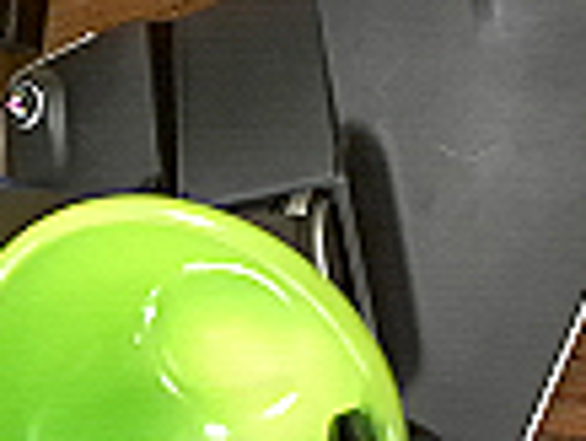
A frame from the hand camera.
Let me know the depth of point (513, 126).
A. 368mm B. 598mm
A

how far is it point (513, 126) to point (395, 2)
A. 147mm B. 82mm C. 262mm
A

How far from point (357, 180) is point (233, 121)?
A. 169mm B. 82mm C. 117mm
A

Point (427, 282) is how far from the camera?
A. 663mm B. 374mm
B

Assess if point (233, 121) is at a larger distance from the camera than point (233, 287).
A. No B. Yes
B

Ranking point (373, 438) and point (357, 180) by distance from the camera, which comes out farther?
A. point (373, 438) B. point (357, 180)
B

